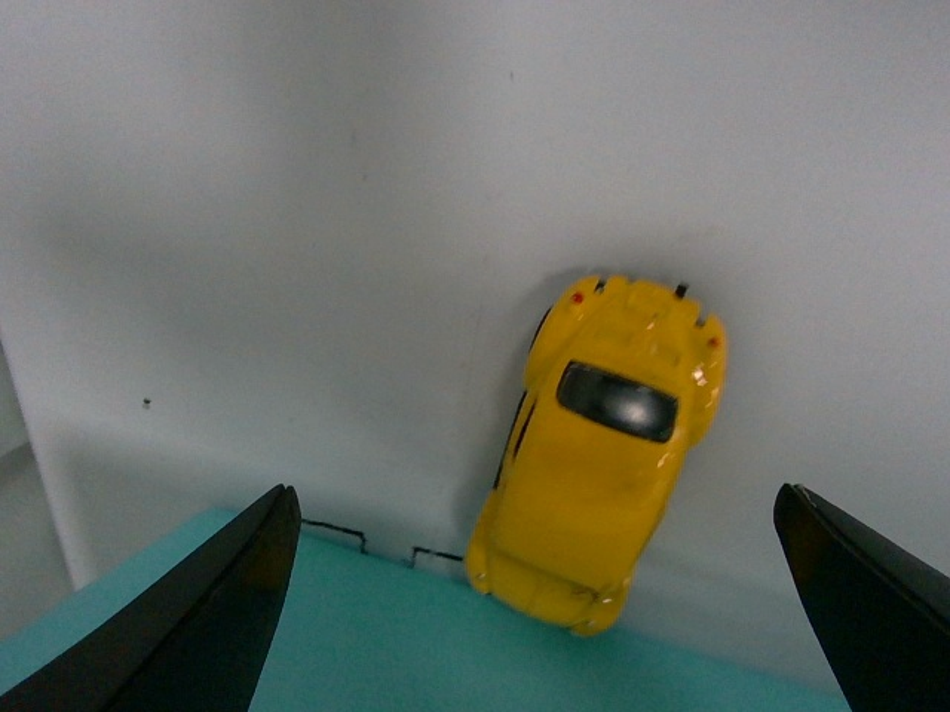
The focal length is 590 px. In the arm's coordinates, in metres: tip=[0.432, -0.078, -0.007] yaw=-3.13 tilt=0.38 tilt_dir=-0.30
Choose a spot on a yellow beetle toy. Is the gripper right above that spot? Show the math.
Yellow beetle toy: at (601, 462)
Where the gripper would land: (562, 417)
Error right in the image ≈ 0.010 m
Error up in the image ≈ -0.007 m
Image right, in the arm's axes = (cos(yaw), sin(yaw)) = (cos(-3.13), sin(-3.13)) = (-1.000, -0.012)
Image up, in the arm's axes = (-sin(yaw), cos(yaw)) = (0.012, -1.000)
Move = error right · image right + error up · image up = 0.010 · (-1.000, -0.012) + (-0.007) · (0.012, -1.000) = (-0.010, 0.007) m
Goal = tip + move = (0.432, -0.078) + (-0.010, 0.007) = (0.422, -0.071) m
Distance to move = √((-0.010)² + 0.007²) = 0.012 m
Lined up (within 0.02 m)? 0.012 < 0.02, so yes
